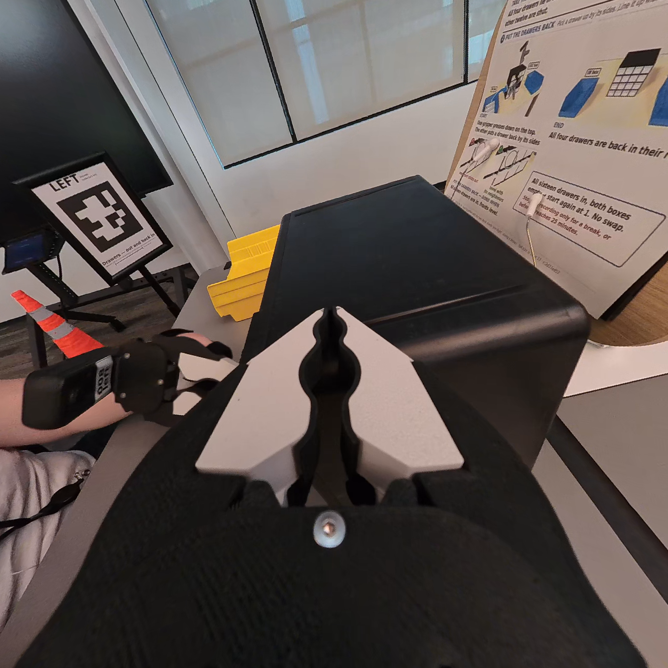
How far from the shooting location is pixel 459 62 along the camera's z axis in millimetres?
2318

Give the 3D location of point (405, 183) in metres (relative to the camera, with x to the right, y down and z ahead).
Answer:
(0.075, -0.157, 0.292)

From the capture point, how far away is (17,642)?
271 millimetres

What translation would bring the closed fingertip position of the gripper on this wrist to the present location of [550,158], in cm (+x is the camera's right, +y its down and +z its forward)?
(18.6, -13.6, 8.6)

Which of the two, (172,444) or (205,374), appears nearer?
(172,444)

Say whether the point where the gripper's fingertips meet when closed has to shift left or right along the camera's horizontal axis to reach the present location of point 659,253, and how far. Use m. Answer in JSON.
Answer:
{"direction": "right", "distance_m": 0.194}

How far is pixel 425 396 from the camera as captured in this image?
0.08m

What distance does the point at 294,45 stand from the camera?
7.129ft

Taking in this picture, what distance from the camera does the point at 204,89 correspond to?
227.3cm

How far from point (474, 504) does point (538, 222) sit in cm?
27.9

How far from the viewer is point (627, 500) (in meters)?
0.23

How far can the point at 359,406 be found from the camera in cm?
8.0

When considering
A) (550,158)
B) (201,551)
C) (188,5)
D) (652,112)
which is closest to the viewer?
(201,551)

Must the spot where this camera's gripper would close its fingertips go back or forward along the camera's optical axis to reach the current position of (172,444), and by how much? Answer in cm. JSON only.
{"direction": "back", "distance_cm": 8.4}

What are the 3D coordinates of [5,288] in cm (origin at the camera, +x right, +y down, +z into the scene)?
(-331.6, -46.2, 282.8)

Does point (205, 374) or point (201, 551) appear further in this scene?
point (205, 374)

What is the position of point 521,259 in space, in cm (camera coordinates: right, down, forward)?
(10.0, -4.0, 14.9)

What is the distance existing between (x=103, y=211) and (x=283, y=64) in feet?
7.48

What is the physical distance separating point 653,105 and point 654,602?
31.9cm

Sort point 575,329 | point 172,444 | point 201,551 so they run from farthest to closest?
point 575,329, point 172,444, point 201,551

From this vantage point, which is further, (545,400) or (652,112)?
(652,112)

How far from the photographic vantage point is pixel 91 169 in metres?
0.80

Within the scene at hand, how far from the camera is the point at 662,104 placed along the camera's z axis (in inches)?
6.48

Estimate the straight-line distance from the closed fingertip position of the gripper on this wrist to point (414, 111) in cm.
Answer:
306.3

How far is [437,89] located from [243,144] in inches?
69.15

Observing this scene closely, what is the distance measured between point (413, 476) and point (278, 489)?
0.111 ft

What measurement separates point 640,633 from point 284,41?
10.466 ft
